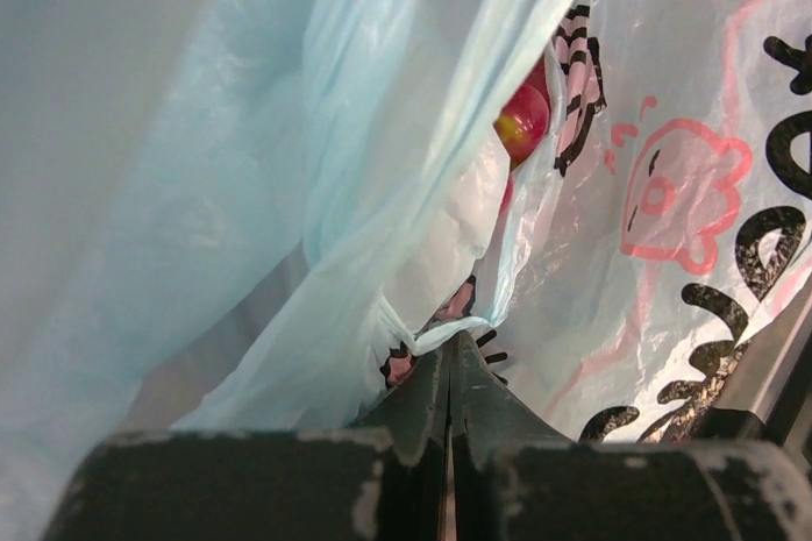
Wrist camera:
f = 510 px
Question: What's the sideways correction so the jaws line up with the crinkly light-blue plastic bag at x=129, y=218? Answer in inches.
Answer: 3.1 in to the left

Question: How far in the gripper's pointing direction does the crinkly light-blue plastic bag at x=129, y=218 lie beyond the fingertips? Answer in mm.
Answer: About 9 mm

